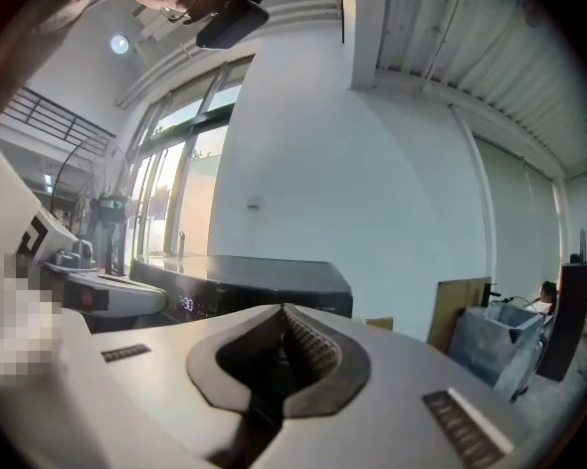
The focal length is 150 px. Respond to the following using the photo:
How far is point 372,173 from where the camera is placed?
97.3cm

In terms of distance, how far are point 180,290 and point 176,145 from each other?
279.5cm

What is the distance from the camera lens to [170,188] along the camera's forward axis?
172.5 centimetres

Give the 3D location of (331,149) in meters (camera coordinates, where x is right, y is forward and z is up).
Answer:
(0.295, 1.039, 0.646)

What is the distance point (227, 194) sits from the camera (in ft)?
3.774

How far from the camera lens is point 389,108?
3.242 ft

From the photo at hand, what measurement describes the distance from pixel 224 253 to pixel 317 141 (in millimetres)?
1148

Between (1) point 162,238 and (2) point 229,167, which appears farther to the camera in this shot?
(1) point 162,238

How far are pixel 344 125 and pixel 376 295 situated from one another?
1.307 metres

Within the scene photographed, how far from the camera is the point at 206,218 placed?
1559 mm

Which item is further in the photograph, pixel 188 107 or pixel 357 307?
pixel 188 107

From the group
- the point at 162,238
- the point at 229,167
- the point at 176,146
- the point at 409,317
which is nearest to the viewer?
the point at 409,317

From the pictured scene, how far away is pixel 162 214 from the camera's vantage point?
1700 mm

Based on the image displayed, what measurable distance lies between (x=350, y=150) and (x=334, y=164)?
0.585ft

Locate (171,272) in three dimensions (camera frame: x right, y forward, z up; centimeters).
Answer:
(-24.2, 24.4, -7.7)

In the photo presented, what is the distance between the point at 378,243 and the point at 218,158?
1.961 metres

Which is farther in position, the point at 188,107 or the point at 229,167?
the point at 188,107

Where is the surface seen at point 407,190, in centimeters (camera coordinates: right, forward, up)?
(82.2, 92.0, 31.7)

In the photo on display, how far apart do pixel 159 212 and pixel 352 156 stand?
2495 mm

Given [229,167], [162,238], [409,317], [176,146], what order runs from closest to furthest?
1. [409,317]
2. [229,167]
3. [162,238]
4. [176,146]

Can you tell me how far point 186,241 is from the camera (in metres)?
1.584

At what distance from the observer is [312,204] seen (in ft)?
3.363

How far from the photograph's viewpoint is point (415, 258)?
86.8cm
